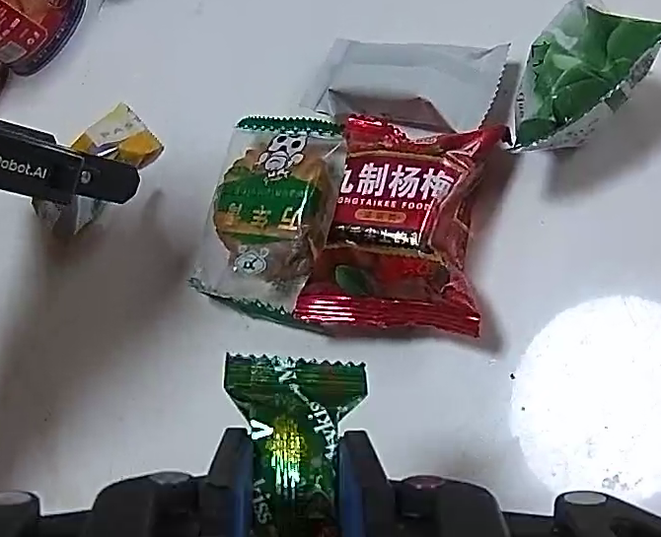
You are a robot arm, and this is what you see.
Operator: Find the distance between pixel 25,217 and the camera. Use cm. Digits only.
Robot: 39.9
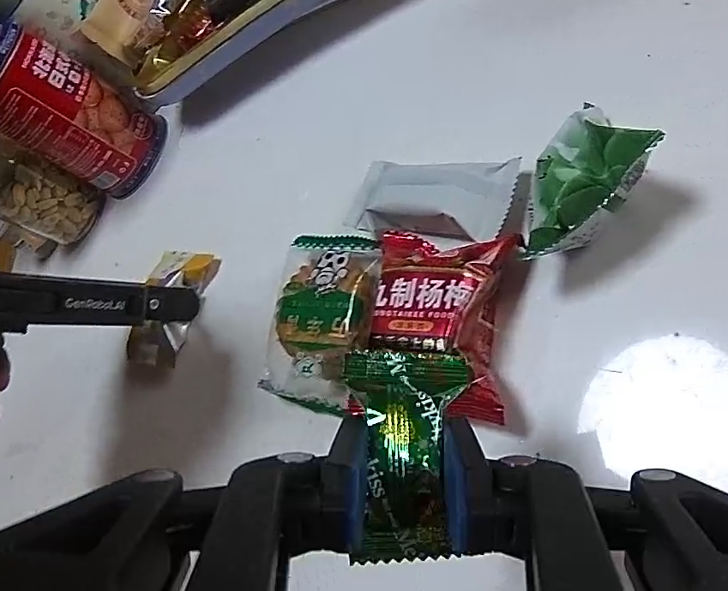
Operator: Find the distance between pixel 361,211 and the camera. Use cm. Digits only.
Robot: 29.2
